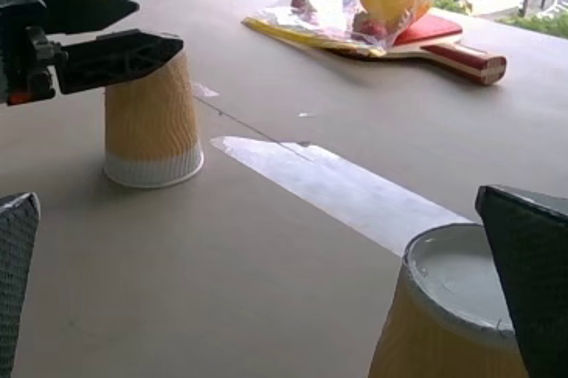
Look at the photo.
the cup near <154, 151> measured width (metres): 0.058
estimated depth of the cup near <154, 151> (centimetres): 39.2
